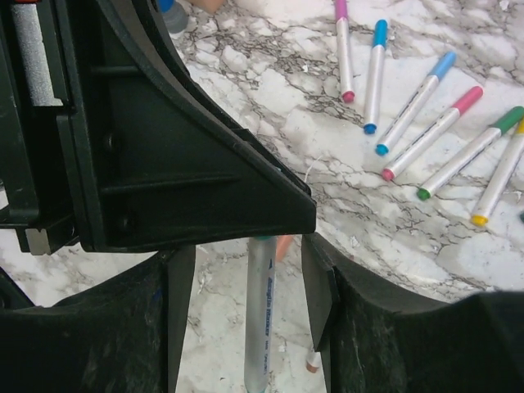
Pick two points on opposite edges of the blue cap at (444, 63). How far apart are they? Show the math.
Actual size ≈ 2.9 cm
Edges: (435, 75), (454, 52)
Apparent size = √((454 − 435)² + (75 − 52)²) = 30 px
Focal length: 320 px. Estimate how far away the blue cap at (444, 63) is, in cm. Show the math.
Depth = focal length × actual size / apparent size = 320 × 2.9 / 30 = 30.9 cm
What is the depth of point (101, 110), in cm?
10.4
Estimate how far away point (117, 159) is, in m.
0.11
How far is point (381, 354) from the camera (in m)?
0.06
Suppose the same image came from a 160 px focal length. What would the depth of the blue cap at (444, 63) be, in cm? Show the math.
Depth = focal length × actual size / apparent size = 160 × 2.9 / 30 = 15.5 cm
